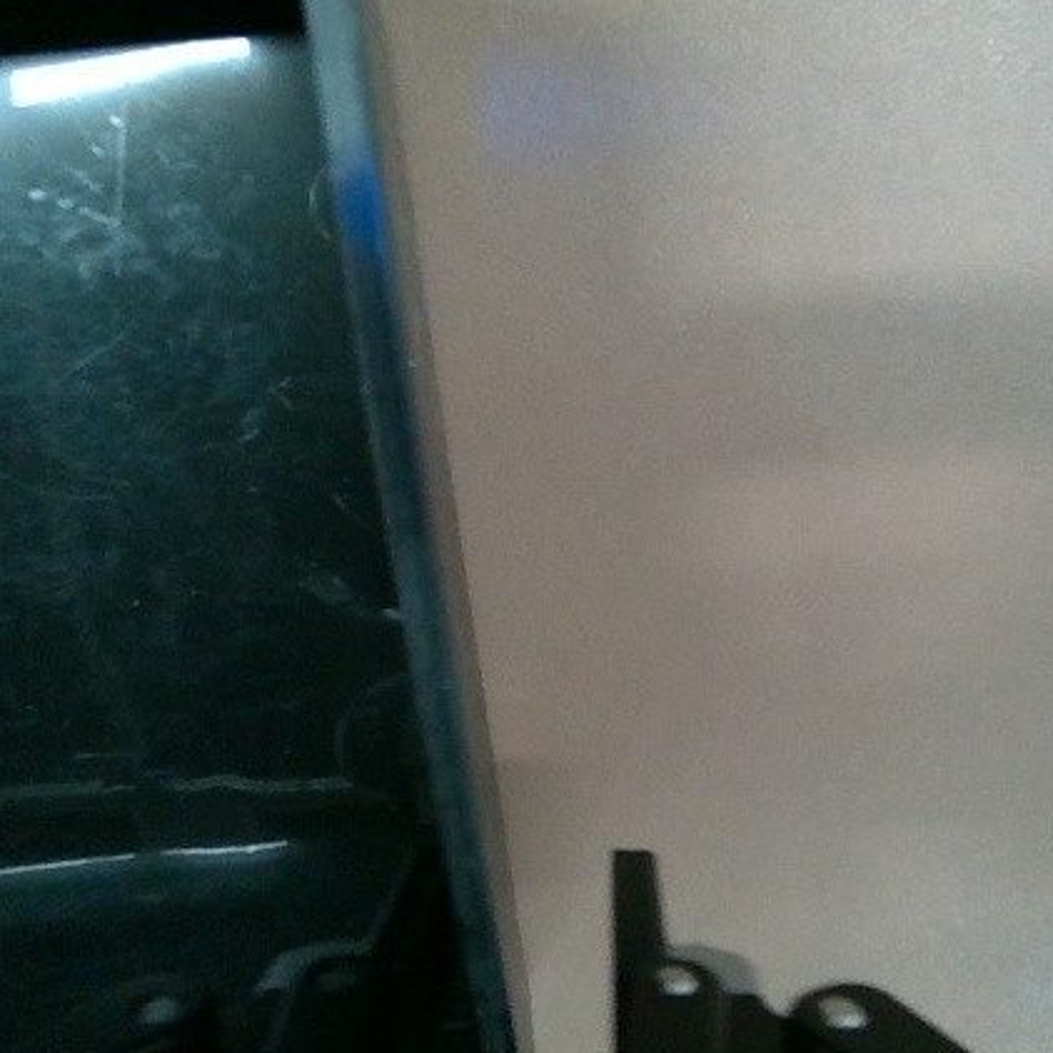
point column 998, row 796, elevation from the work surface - 0 centimeters
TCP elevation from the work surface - 5 centimeters
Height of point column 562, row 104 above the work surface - 0 centimeters
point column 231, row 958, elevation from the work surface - 2 centimeters
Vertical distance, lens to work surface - 18 centimeters
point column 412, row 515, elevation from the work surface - 7 centimeters
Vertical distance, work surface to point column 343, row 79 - 7 centimeters
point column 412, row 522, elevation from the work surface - 7 centimeters
